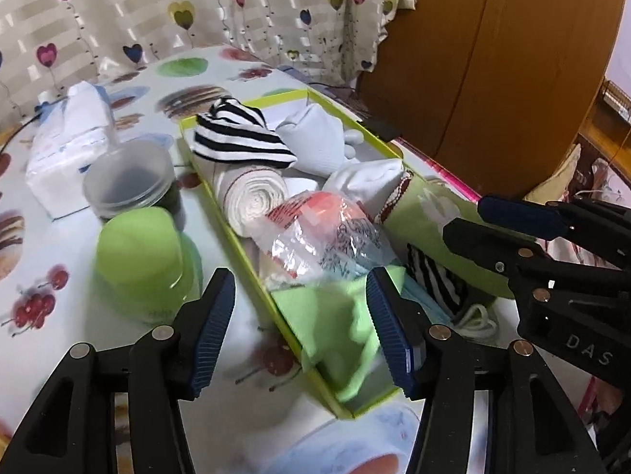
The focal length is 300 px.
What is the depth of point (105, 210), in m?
0.158
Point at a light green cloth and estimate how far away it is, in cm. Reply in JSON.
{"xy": [334, 333], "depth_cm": 13.2}
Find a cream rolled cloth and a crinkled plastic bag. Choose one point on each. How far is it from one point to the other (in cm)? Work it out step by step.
Cream rolled cloth: at (252, 193), depth ≈ 18.0 cm
Crinkled plastic bag: at (324, 237), depth ≈ 15.6 cm
Offset across the image ≈ 4.8 cm
Depth offset = 18.0 - 15.6 = 2.4 cm
Straight-line distance = √(offset across the image² + depth offset²) = √(4.8² + 2.4²) = 5.4 cm
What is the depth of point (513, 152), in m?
0.733
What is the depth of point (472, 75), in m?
0.737
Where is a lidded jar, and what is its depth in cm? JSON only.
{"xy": [131, 179], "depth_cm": 17.5}
